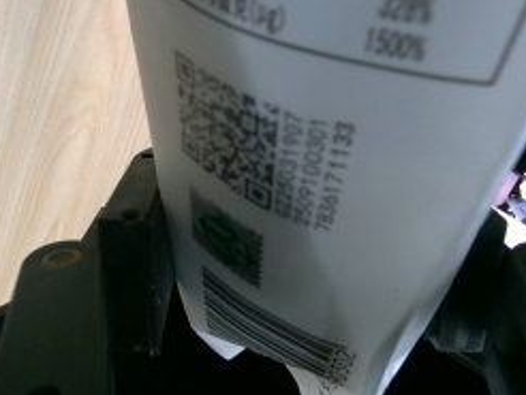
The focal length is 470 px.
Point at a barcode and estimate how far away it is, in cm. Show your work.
Pixel: (242, 323)
Opposite edges: (205, 299), (345, 378)
Size in the image = √((345 - 205)² + (378 - 299)²) = 161 px
Actual size ≈ 2.8 cm
Depth = focal length · actual size / size in the image = 470 · 2.8 / 161 = 8.2 cm
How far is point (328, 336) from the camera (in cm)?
7.7
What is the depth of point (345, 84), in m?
0.049
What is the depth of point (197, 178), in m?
0.067
